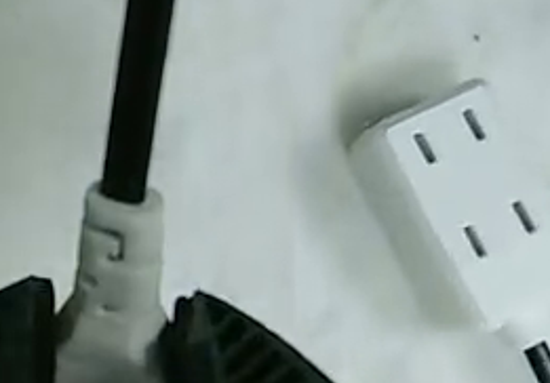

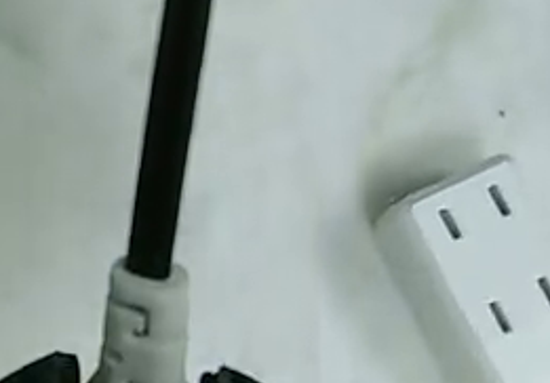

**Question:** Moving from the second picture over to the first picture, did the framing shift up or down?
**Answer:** down

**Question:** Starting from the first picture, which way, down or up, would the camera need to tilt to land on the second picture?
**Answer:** up

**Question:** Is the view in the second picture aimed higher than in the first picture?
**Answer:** yes

